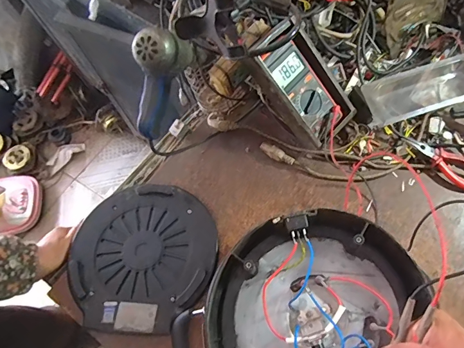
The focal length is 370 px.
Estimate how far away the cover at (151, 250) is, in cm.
60.4
